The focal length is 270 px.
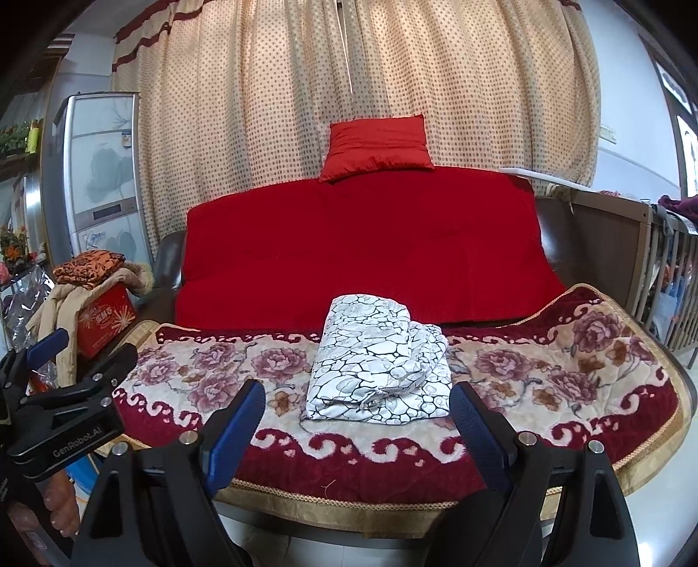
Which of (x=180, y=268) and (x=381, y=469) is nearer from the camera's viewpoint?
(x=381, y=469)

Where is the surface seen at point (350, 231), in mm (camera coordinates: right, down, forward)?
(-13, -245, 846)

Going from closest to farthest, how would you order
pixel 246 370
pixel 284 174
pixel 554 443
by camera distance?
pixel 554 443
pixel 246 370
pixel 284 174

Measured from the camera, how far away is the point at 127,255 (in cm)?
102.4

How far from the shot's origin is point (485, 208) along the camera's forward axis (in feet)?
2.507

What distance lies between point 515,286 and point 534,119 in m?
0.839

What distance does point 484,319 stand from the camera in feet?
2.309

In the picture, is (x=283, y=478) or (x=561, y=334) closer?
(x=283, y=478)

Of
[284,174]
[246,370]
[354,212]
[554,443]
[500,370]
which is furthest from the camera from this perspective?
[284,174]

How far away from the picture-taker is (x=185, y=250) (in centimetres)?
97.0

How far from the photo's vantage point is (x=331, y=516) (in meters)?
0.335

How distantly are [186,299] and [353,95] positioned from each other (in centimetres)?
112.4

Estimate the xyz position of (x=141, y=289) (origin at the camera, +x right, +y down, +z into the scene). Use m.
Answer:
(-0.918, -0.076, 0.886)

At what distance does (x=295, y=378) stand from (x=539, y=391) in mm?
522

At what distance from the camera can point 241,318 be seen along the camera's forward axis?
829 mm

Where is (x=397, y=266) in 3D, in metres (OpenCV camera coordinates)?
(0.130, -0.122, 0.790)

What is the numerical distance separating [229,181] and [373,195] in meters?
0.747

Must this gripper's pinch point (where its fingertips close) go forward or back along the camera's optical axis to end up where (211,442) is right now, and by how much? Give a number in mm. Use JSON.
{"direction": "back", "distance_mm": 56}

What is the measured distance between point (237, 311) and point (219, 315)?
0.078 m

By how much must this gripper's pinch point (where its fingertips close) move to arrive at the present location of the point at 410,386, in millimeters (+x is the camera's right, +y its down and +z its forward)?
(87, 88, 268)

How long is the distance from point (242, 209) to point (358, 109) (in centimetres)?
68.1

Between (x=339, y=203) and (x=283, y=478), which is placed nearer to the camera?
(x=283, y=478)

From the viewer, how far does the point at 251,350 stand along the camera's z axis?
665 millimetres

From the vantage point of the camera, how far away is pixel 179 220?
1.162 metres

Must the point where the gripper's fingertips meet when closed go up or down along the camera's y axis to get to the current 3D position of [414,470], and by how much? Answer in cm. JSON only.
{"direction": "down", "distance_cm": 21.0}

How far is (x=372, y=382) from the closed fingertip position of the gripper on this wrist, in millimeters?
263

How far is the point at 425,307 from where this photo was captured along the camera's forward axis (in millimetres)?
739
